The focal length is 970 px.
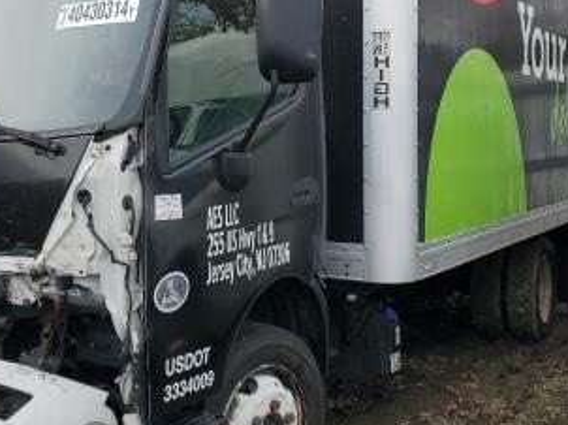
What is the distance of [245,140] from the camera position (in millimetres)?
3698

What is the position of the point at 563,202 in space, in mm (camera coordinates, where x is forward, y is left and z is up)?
(7238, -1997, 80)

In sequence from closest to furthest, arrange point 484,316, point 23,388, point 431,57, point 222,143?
point 23,388 < point 222,143 < point 431,57 < point 484,316

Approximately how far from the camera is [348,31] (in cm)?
443

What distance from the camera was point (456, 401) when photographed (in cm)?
606

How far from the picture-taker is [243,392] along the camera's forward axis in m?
3.90

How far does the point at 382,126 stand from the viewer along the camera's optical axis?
4.41 m

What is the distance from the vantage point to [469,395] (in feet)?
20.4

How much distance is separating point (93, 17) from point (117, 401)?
1.37 metres

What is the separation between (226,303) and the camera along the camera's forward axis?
369cm

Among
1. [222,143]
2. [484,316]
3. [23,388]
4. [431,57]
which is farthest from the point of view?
[484,316]

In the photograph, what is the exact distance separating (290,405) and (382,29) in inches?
66.5

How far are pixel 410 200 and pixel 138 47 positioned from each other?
1.62 meters

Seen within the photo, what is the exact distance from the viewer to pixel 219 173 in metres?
3.59

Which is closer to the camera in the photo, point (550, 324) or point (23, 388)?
point (23, 388)

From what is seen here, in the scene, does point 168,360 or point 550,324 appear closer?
point 168,360

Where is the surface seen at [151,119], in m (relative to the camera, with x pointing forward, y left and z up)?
(3.30, 0.46, 0.32)

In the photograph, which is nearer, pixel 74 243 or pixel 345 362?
pixel 74 243

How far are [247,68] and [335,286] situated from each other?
52.2 inches

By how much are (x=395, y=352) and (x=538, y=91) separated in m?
2.37

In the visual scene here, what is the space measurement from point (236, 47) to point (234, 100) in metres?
0.23

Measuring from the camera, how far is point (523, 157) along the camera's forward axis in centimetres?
626

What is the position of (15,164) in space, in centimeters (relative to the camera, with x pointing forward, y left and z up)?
(320, 90, 16)
